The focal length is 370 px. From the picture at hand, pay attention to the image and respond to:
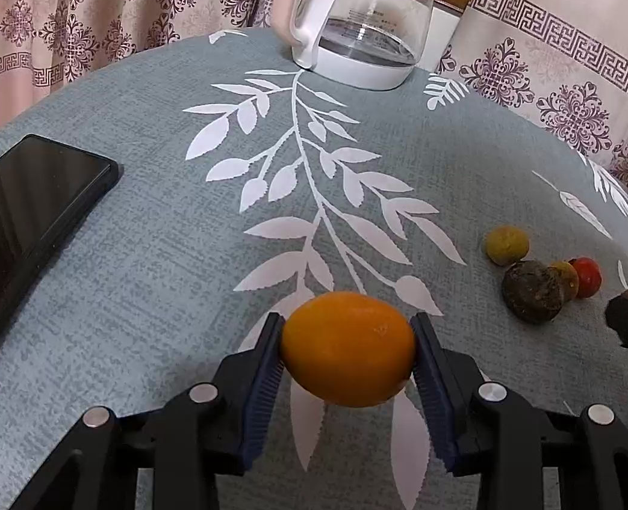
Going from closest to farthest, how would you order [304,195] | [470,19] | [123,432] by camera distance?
[123,432] → [304,195] → [470,19]

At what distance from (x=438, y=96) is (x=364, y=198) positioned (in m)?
0.261

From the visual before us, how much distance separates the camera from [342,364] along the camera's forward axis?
3.83 inches

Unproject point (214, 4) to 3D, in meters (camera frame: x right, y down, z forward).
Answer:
(-0.174, -0.405, 0.490)

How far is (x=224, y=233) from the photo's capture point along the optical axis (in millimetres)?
176

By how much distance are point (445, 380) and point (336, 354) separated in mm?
30

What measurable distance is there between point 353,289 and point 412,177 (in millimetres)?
120

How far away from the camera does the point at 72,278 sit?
5.22 inches

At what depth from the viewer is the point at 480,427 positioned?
68 mm

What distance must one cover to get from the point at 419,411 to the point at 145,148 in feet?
0.657

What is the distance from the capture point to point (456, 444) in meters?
0.065

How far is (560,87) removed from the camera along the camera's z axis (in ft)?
1.466

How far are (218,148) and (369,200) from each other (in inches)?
3.88

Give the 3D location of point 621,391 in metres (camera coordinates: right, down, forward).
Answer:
(0.195, 0.094, 0.166)

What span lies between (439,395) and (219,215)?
139 mm

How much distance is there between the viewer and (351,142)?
0.865 feet

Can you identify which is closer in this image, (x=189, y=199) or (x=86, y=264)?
(x=86, y=264)

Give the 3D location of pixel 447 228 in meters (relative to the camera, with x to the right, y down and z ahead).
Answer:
(0.085, -0.016, 0.226)

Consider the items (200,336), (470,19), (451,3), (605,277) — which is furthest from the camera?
(451,3)

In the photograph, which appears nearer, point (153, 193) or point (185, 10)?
point (153, 193)

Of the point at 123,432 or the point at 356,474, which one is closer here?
the point at 123,432

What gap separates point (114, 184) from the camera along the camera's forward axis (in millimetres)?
174

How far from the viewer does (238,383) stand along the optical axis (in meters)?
0.084
